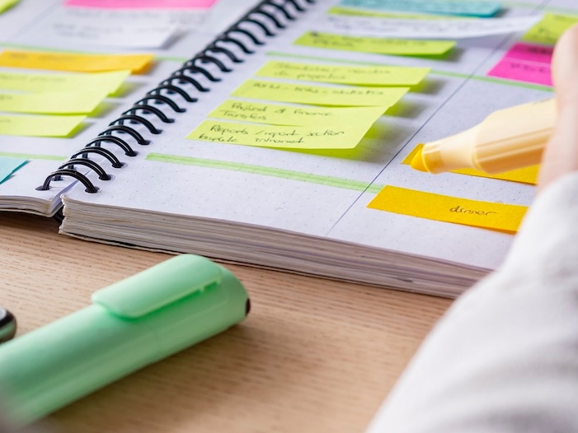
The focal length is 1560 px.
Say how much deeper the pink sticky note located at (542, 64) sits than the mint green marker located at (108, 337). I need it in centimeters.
15.5
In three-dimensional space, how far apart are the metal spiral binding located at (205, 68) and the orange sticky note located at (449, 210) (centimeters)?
15.6
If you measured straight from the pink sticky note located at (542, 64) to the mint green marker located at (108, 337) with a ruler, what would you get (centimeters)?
23.5
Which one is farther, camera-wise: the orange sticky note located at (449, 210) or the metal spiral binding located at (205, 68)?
metal spiral binding
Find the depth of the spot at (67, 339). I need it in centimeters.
44.6
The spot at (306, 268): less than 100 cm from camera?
yes
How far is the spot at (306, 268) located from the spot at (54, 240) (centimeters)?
8.7
